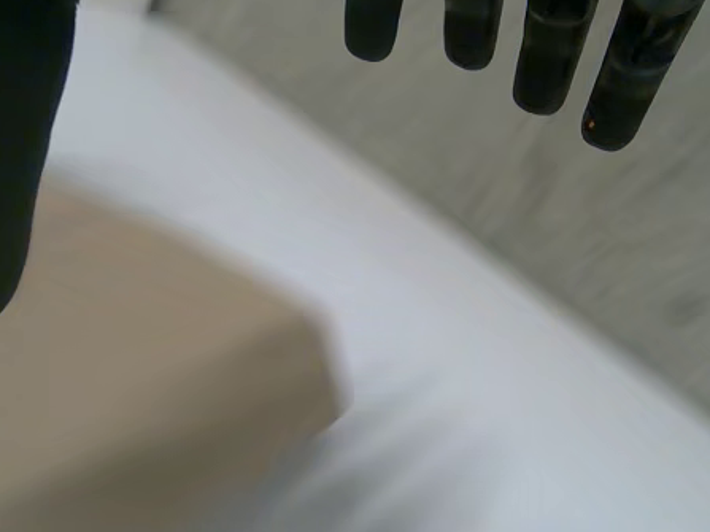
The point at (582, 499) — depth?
About 410 millimeters from the camera.
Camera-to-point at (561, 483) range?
That's 415 millimeters.
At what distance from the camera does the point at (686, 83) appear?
Approximately 535 millimeters.
